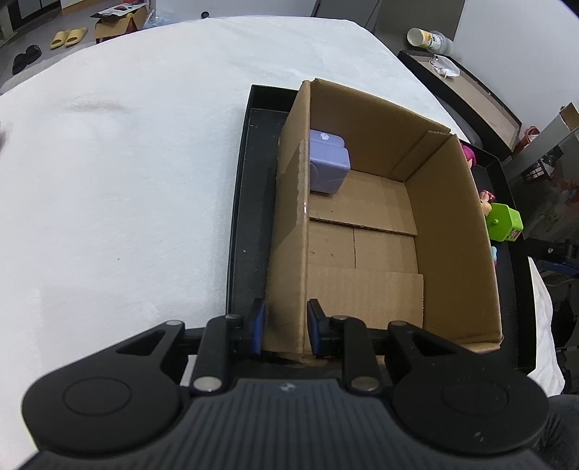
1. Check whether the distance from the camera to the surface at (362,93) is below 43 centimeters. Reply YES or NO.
YES
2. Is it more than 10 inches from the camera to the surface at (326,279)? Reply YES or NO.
NO
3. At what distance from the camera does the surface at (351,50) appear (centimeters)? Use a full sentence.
The surface at (351,50) has a depth from the camera of 41.4 centimeters.
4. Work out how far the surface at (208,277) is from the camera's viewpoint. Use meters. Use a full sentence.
The surface at (208,277) lies at roughly 0.208 meters from the camera.
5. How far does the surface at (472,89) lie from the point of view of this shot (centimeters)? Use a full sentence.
The distance between the lens and the surface at (472,89) is 61.0 centimeters.
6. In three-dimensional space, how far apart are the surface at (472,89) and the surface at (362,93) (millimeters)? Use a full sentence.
The actual distance between the surface at (472,89) and the surface at (362,93) is close to 772 millimeters.
